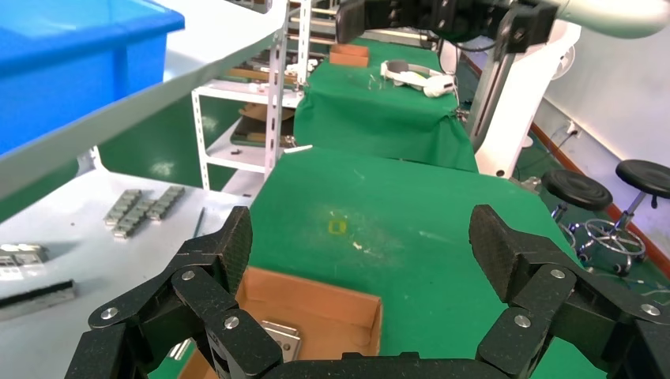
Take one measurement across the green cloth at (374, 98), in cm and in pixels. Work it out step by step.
Actual size ≈ 54.1 cm
Opposite edges: (305, 87), (453, 111)
Size in the image = √((453 − 305)² + (111 − 87)²) = 150 px
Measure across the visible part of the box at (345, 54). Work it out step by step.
Actual size ≈ 17.5 cm
Opposite edges: (329, 53), (368, 56)
Size in the image = √((368 − 329)² + (56 − 53)²) = 39 px
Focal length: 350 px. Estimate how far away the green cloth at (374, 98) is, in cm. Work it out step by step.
Depth = focal length × actual size ÷ size in the image = 350 × 54.1 ÷ 150 = 126.2 cm
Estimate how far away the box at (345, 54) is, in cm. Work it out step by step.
Depth = focal length × actual size ÷ size in the image = 350 × 17.5 ÷ 39 = 157.1 cm
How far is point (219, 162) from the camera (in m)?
1.593
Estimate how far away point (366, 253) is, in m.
0.558
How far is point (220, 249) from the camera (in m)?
0.121
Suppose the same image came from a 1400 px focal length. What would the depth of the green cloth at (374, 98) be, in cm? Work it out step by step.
Depth = focal length × actual size ÷ size in the image = 1400 × 54.1 ÷ 150 = 504.9 cm
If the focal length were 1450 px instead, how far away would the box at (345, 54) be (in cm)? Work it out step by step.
Depth = focal length × actual size ÷ size in the image = 1450 × 17.5 ÷ 39 = 650.6 cm
